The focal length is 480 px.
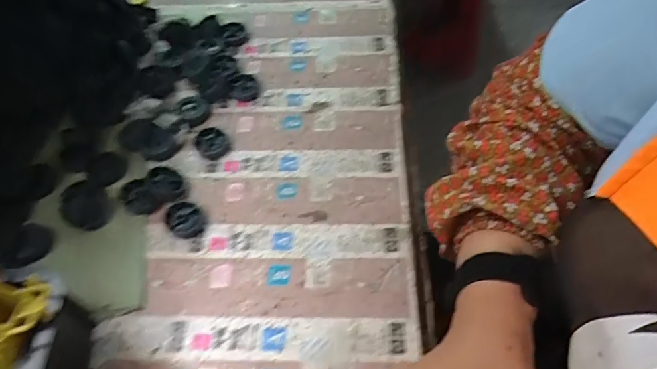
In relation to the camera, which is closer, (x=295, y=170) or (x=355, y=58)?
(x=295, y=170)

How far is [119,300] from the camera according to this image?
1.410 feet

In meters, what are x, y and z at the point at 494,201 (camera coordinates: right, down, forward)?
(0.111, 0.011, 0.319)

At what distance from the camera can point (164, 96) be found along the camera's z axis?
57.7 cm

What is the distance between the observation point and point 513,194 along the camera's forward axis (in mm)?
329

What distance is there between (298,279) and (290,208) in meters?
0.08

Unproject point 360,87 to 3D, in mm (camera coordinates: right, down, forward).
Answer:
(38, -114, 559)

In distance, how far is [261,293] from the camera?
43.7 cm

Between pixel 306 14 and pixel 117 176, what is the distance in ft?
1.01

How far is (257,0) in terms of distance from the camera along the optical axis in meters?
0.63

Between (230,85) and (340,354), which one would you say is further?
(230,85)

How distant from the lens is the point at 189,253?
46.0cm

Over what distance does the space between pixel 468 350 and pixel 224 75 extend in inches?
16.84

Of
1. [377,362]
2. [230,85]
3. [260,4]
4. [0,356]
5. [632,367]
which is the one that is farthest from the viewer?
[260,4]

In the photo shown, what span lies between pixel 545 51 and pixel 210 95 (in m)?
0.36

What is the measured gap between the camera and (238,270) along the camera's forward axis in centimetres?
44.9

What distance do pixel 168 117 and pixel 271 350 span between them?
0.28 metres

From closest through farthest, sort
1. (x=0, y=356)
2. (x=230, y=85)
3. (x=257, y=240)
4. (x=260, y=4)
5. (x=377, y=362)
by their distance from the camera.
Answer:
(x=0, y=356) → (x=377, y=362) → (x=257, y=240) → (x=230, y=85) → (x=260, y=4)

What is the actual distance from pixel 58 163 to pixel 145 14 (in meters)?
0.23

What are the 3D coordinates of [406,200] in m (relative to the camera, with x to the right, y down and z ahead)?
(0.080, 0.016, 0.488)

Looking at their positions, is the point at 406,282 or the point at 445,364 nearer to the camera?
the point at 445,364

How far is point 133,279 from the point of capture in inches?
17.50

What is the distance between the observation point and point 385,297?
430 millimetres
